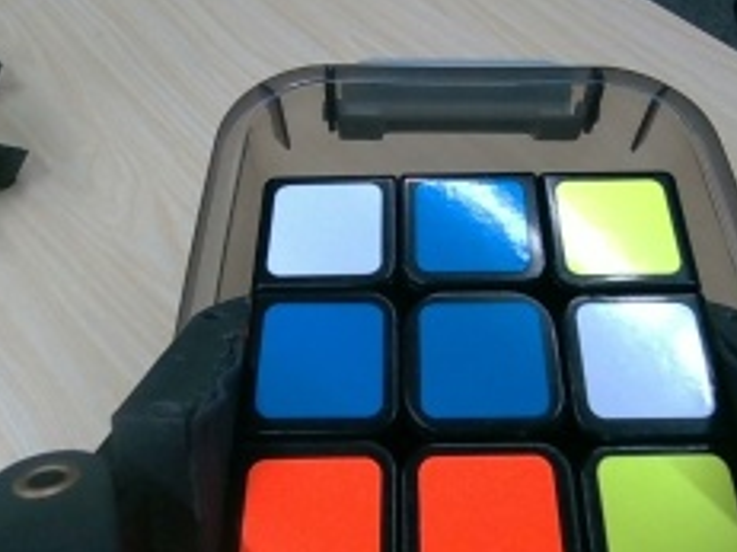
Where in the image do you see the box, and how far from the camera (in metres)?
[221, 167], 0.221 metres

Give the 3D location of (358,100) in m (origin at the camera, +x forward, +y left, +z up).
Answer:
(0.249, 0.003, 0.062)

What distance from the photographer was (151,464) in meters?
0.068

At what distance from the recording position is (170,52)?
45.0cm

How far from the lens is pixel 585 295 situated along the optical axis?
9.0 centimetres

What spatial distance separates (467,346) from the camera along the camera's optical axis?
0.282ft

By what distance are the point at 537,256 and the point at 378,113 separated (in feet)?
0.562

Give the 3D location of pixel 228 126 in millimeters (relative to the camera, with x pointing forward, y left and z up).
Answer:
(232, 46, 49)

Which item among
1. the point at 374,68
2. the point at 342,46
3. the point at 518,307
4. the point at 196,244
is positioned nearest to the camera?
the point at 518,307

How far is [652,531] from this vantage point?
2.86 inches

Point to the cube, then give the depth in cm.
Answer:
(480, 394), 8.2 cm

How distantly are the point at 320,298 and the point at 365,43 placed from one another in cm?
39.0

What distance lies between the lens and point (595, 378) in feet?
0.271

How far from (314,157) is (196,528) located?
0.207m

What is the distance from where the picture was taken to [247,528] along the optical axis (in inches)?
3.00

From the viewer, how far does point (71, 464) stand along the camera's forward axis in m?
0.067

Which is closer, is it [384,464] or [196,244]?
[384,464]

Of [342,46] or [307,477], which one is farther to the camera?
[342,46]
